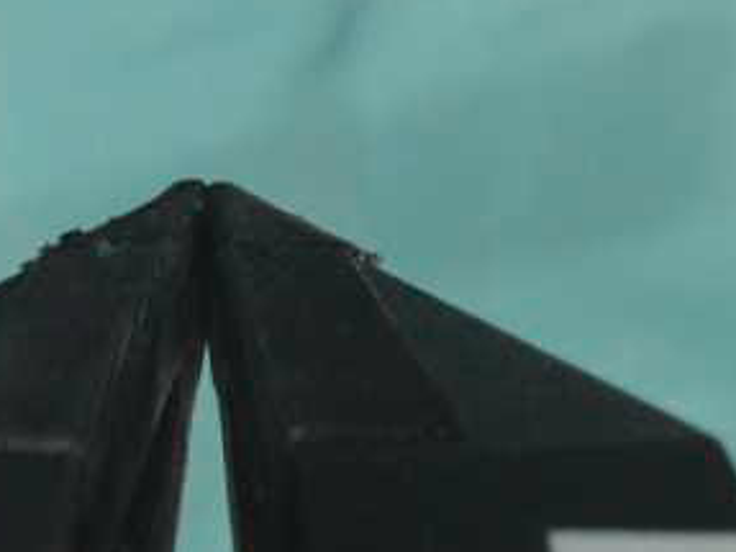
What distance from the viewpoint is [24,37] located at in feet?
1.32

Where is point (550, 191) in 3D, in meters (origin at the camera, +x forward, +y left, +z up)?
(0.488, -0.053, 0.025)

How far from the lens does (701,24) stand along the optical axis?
473 mm

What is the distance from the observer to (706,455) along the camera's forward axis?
68mm

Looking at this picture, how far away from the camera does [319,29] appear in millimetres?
432

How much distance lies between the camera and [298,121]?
445 millimetres

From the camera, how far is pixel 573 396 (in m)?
0.08

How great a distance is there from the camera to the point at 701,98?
488 mm

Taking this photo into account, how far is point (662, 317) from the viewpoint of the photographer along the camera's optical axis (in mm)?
128

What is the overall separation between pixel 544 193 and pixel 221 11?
12.1 cm

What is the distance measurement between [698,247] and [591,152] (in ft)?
0.18

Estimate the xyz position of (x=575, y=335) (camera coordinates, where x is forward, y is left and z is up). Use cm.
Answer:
(15.3, -1.9, -0.5)

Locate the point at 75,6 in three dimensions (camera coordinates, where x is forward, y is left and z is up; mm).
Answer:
(404, 73, 68)

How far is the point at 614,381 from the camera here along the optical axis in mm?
147
